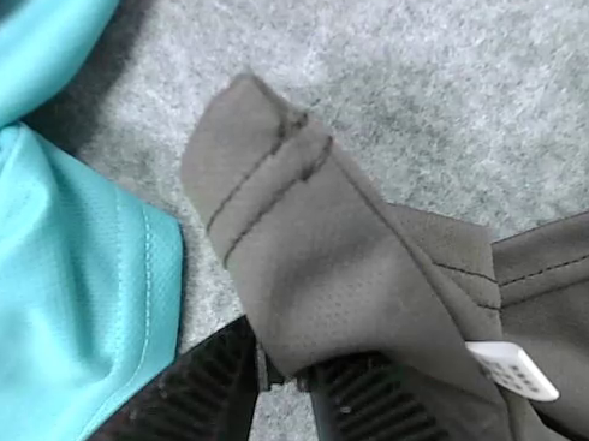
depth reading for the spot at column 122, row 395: 142 mm
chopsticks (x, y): Not found
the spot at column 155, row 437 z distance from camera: 86 mm
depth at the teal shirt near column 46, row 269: 118 mm
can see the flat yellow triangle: 0
